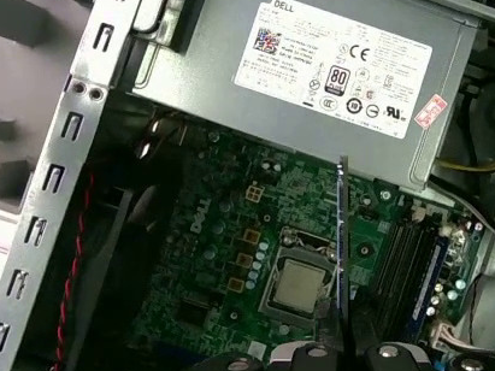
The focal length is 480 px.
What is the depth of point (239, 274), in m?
0.344
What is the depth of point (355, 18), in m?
0.207
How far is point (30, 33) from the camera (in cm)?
34.2
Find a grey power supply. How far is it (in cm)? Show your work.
Location: (317, 60)
Endpoints: (198, 18), (450, 108)
Size in pixels = √((450 - 198)² + (108 - 18)²) = 268 px
True size ≈ 11.6 cm
Distance from the camera = focal length × true size / size in pixels = 480 × 11.6 / 268 = 20.8 cm
